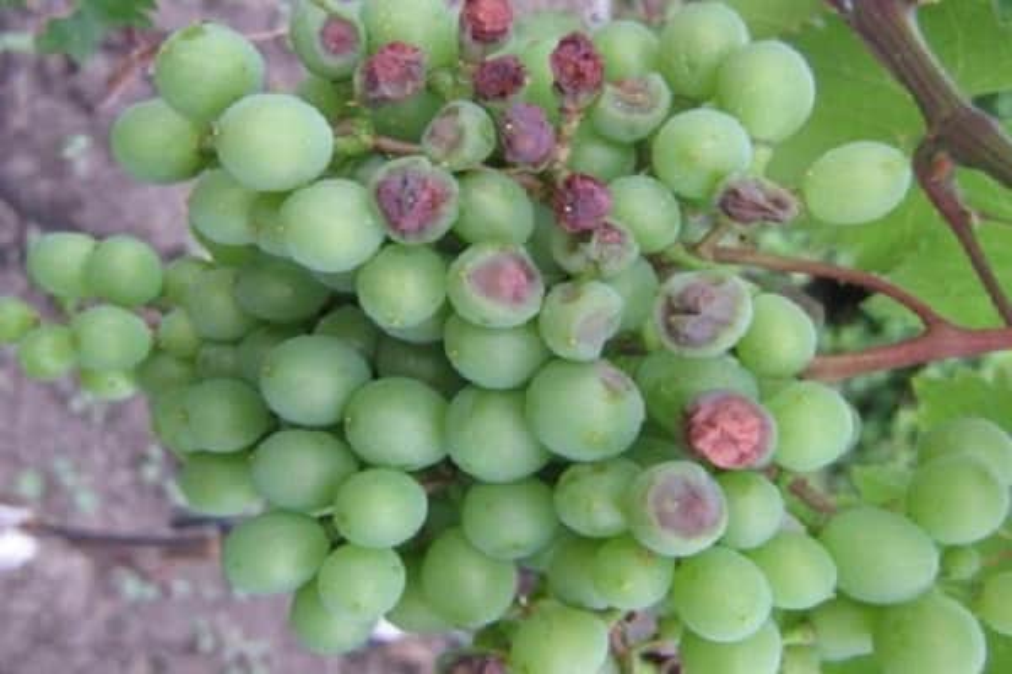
<question>the camera and the green grape @ (274, 142) less than 200 millimetres apart? (yes/no)</question>
<answer>no</answer>
<question>the camera and the spot at pixel (216, 304) less than 900 millimetres apart? (yes/no)</question>
<answer>yes</answer>
<question>Along the viewing direction, how far away is the spot at pixel (333, 347) (mm)?</question>
<answer>366</answer>
<question>distance from camera to the spot at pixel (734, 154) (mm)?</question>
<answer>362</answer>
<question>Please verify whether the lens is less than 300 millimetres from the spot at pixel (857, 197). (yes/no)</question>
<answer>no</answer>
